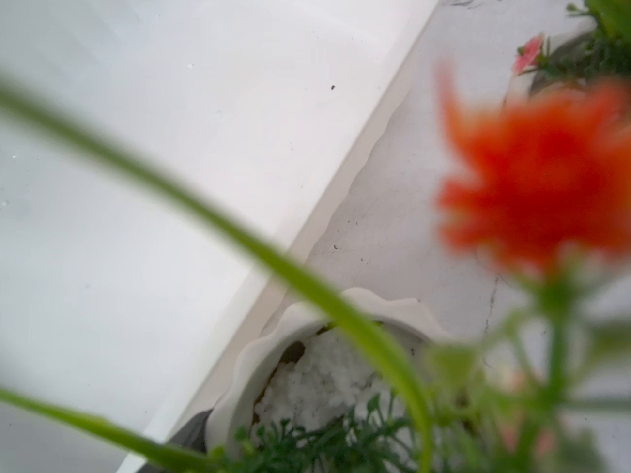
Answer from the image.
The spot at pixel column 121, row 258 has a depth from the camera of 21.7 centimeters.
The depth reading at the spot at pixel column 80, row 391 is 19.6 centimeters.
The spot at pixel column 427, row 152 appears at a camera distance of 18.8 centimeters.
